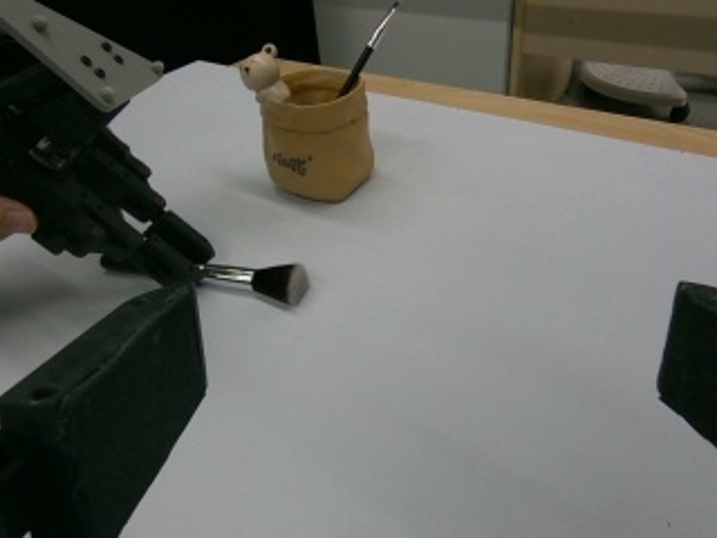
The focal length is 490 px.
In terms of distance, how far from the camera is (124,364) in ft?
0.226

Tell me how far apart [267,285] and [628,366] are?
0.645ft

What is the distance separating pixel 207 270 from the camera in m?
0.309

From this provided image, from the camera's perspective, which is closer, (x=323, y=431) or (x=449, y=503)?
(x=449, y=503)

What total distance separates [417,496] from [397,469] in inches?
0.56

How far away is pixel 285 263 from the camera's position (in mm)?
321

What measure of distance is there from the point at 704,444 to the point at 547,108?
391 millimetres

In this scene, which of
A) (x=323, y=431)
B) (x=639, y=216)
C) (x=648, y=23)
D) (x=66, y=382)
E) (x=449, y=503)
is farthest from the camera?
(x=648, y=23)

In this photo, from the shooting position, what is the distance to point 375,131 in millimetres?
458

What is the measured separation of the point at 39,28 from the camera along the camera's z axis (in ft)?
0.746

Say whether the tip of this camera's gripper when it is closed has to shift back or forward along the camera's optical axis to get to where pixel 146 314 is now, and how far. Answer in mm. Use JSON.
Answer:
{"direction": "back", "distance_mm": 34}

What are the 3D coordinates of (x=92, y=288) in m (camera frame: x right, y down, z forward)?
(-0.172, 0.012, 0.325)

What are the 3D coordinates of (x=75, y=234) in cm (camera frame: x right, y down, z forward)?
(-14.4, -1.8, 25.6)

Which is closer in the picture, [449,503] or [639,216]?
[449,503]

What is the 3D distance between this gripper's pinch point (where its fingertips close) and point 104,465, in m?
0.070

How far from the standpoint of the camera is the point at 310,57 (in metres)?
1.725

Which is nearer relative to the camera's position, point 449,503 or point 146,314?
point 146,314

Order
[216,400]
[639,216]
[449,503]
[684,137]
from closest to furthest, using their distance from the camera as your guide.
[449,503], [216,400], [639,216], [684,137]

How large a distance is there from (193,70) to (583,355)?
62.1 cm

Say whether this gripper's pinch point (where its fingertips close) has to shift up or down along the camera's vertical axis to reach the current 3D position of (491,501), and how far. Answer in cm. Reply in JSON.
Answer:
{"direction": "down", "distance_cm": 8.6}

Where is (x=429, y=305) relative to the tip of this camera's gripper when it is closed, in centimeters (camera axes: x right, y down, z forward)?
(2.5, 1.5, 16.4)

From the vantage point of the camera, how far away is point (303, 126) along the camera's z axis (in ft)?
1.088

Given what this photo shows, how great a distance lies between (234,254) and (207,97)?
0.320 metres

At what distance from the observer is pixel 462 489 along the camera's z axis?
0.195 meters

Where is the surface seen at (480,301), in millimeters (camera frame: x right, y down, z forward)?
(70, 18, 274)

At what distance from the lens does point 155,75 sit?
10.75 inches

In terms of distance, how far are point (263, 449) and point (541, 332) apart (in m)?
0.149
